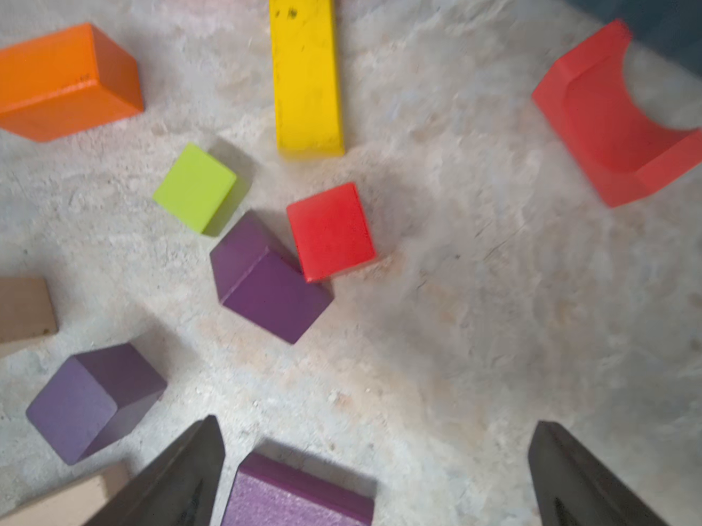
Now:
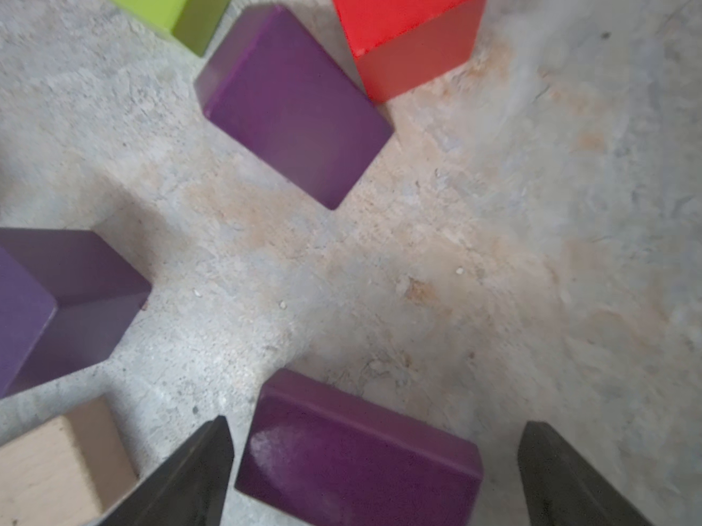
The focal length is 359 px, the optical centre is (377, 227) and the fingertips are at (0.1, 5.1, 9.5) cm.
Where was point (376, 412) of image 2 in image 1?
[310, 480]
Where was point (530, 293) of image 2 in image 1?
[409, 407]
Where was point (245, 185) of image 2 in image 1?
[237, 322]
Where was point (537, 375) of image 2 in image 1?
[411, 460]
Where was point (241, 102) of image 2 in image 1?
[243, 297]
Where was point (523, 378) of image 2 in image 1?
[402, 461]
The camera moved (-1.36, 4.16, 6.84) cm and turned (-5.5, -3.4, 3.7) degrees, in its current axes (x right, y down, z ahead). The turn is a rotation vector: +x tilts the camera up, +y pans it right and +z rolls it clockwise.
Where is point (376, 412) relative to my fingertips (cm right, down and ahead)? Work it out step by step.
Same point in image 1: (310, 480)
Lens distortion: small, but non-square pixels can throw off triangulation
Estimated depth: about 9.9 cm
Right of the camera: about 0.0 cm
Down from the camera: about 4.8 cm
Offset = (right, down, depth) - fingertips = (0.0, 4.8, 9.9) - (0.1, 5.1, 9.5) = (-0.1, -0.3, 0.4) cm
Would closing now pinch that exact spot? maybe
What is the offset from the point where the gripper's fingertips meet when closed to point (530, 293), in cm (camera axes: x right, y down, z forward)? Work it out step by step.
Same point in image 1: (409, 407)
Lens distortion: small
With the camera's turn undone = (409, 407) rotated by (5.5, 3.4, -3.7) degrees = (439, 364)
Parallax in x = 439 - 530 = -91 px
Pixels from centre = 439 - 377 = 62 px
Depth = (focal length * move right - pixels from centre * move ahead) / parallax = (359 * (-1.36) - 62 * 6.84) / (-91) = (-488.24 - 424.08) / (-91) = -912.32 / (-91) = 10.0 cm
Right of the camera = (x - centre x) * depth / focal length = (530 - 377) * 10.0 / 359 = 4.3 cm
Down from the camera = (y - centre y) * depth / focal length = (293 - 227) * 10.0 / 359 = 1.8 cm
Offset = (right, down, depth) - fingertips = (4.3, 1.8, 10.0) - (0.1, 5.1, 9.5) = (4.2, -3.3, 0.5) cm
Would closing now pinch that exact spot? no
